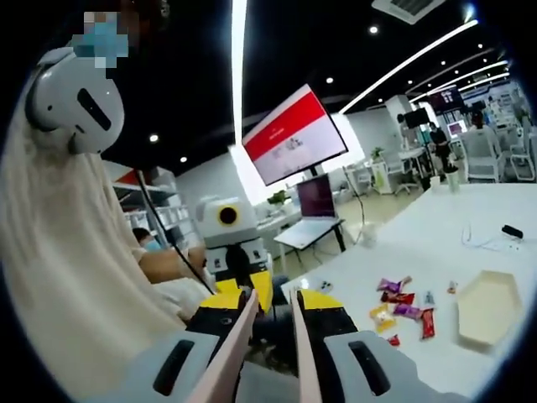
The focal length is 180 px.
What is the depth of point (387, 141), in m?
4.757
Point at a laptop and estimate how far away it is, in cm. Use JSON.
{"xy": [317, 209], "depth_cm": 97.4}
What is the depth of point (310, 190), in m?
1.008
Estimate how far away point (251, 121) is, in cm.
364.8
